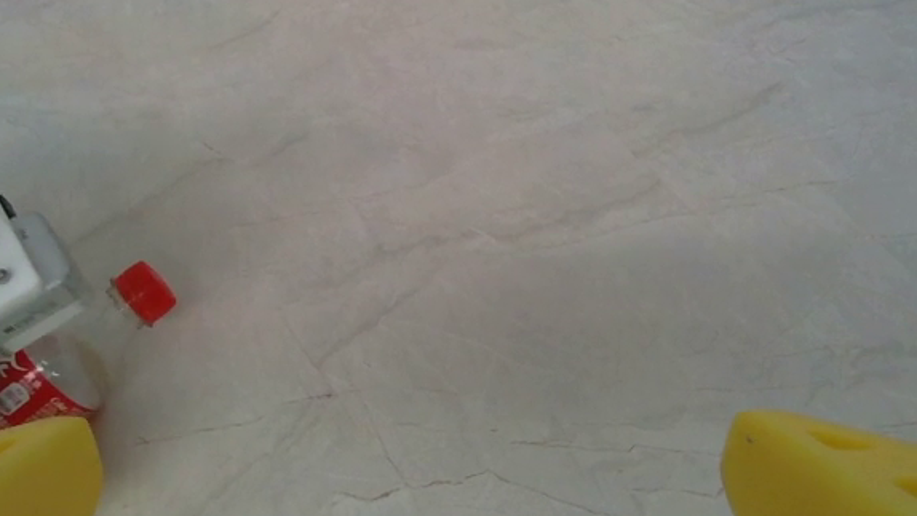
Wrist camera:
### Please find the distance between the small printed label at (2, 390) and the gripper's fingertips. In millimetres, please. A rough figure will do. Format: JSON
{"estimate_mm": 241}

